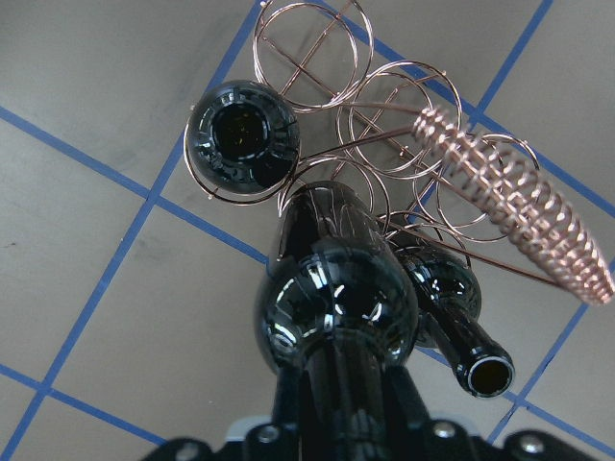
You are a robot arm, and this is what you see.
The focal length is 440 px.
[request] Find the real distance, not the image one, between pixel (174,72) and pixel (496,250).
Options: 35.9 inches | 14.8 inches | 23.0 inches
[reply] 14.8 inches
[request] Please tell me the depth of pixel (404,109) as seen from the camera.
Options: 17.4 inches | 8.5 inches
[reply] 17.4 inches
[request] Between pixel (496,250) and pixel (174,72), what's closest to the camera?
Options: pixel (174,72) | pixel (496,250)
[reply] pixel (174,72)
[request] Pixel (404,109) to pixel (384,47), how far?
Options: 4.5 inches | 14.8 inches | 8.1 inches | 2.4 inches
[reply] 2.4 inches
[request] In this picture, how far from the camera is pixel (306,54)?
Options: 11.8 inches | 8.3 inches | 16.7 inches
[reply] 16.7 inches
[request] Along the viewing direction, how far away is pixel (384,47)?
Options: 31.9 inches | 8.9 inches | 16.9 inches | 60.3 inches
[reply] 16.9 inches
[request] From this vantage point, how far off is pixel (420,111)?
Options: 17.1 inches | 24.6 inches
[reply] 17.1 inches
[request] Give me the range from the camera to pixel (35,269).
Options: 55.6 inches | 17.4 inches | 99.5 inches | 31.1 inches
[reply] 17.4 inches
